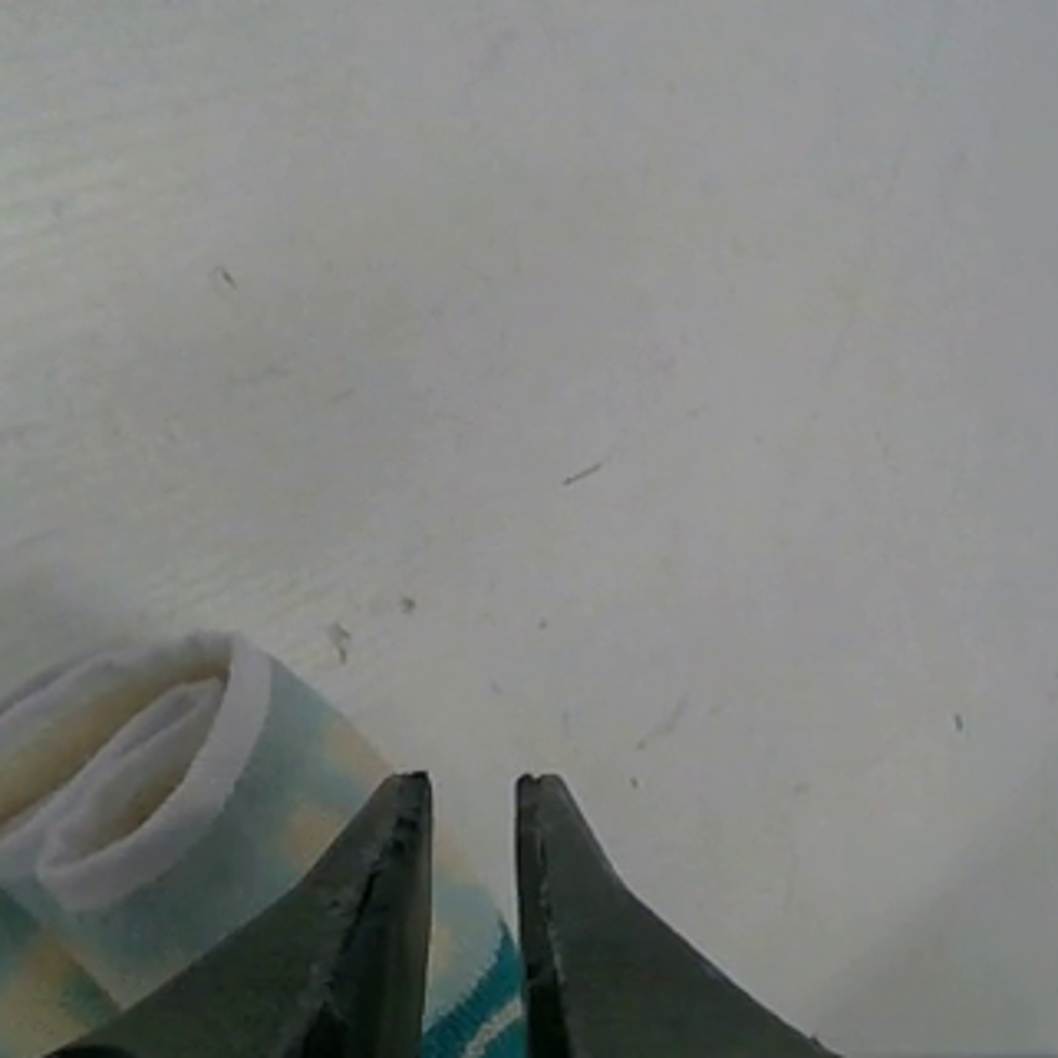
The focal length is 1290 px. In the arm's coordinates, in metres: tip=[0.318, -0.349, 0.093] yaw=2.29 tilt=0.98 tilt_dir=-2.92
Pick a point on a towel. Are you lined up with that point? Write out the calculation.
Towel: pixel (136, 749)
Going straight down, the gripper lands at: (206, 714)
Gap right in the picture ~ -0.015 m
Gap up in the picture ~ -0.004 m
Picture right, in the arm's axes = (cos(yaw), sin(yaw)) = (cos(2.29), sin(2.29)) = (-0.659, 0.752)
Picture up, in the arm's axes = (-sin(yaw), cos(yaw)) = (-0.752, -0.659)
Move = gap right * picture right + gap up * picture up = -0.015 * (-0.659, 0.752) + (-0.004) * (-0.752, -0.659) = (0.013, -0.009) m
Target = tip + move = (0.318, -0.349) + (0.013, -0.009) = (0.331, -0.358) m
Distance to move = sqrt(0.013**2 + (-0.009)**2) = 0.016 m
Lined up (within 0.02 m)? 0.016 < 0.02, so yes
